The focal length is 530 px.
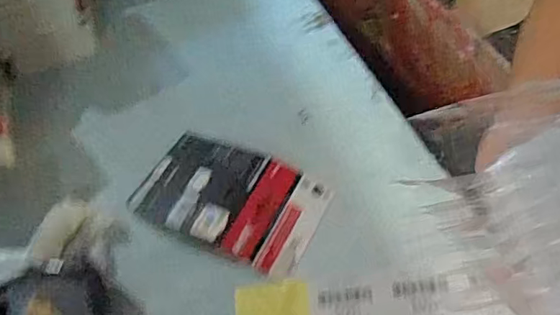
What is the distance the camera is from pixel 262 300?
0.433 meters

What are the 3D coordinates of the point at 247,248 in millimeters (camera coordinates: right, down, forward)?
(-28, 77, 454)

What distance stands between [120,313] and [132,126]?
220 millimetres

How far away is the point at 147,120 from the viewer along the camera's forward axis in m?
0.582

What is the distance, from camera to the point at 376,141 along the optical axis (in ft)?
1.715

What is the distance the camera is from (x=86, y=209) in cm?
51.4

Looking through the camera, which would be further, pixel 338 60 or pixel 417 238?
pixel 338 60

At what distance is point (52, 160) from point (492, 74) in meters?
0.532

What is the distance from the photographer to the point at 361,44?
1.039 meters

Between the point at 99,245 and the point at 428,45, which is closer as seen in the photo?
the point at 99,245

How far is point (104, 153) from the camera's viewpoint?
561 millimetres

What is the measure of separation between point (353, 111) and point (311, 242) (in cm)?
16.0

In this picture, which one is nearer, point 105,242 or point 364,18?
point 105,242

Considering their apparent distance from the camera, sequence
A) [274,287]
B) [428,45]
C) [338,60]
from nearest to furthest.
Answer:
[274,287] → [338,60] → [428,45]

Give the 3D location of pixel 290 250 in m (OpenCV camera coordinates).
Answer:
(0.009, 0.079, 0.455)

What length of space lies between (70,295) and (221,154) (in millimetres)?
179

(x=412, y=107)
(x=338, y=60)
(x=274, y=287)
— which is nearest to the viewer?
(x=274, y=287)

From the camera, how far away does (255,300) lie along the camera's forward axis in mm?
434

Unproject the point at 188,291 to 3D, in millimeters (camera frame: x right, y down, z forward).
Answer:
(-77, 114, 452)

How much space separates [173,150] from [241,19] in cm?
21.9

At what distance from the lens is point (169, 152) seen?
0.542 m

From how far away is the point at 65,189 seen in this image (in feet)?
1.974

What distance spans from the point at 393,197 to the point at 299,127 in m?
0.126
